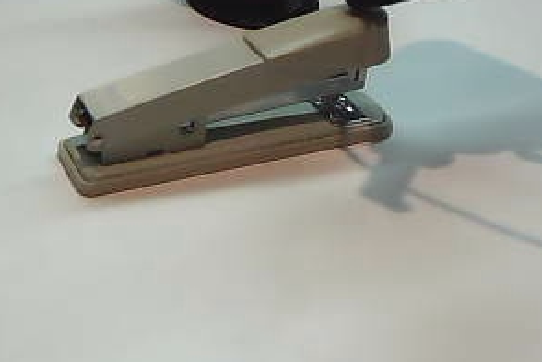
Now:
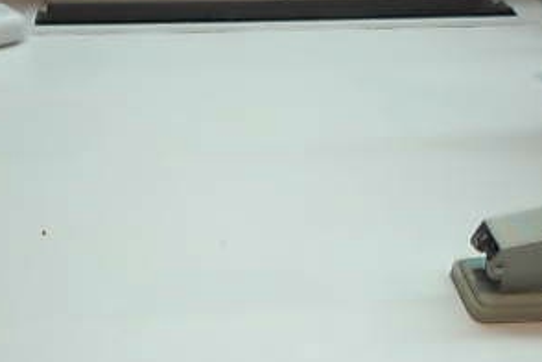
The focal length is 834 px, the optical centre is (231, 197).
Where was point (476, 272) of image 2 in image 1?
[79, 149]
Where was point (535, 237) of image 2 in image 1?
[124, 104]
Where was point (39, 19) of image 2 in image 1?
out of view
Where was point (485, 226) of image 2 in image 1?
[80, 101]
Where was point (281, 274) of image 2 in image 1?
out of view
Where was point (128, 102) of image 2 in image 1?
out of view
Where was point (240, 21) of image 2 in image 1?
out of view
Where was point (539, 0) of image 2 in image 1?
out of view
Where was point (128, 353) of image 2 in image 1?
out of view
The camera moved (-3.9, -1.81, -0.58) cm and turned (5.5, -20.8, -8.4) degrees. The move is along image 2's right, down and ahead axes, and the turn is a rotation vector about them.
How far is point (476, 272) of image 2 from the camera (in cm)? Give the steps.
Match in image 1: (79, 149)
Lens distortion: small
Corrected for the turn = (79, 149) rotated by (-5.5, 20.8, 8.4) degrees = (387, 230)
Shift in x = 387 - 476 = -89 px
Pixels from centre = 387 - 231 = 156 px
Depth = (focal length · move right - pixels from centre · move ahead) / shift = (834 · (-3.9) - 156 · (-0.58)) / (-89) = (-3252.6 - (-90.48)) / (-89) = -3162.12 / (-89) = 35.5 cm
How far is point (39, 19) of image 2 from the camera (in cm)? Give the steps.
Match in image 1: out of view, so can't triangulate
Estimated depth ≈ 63.9 cm
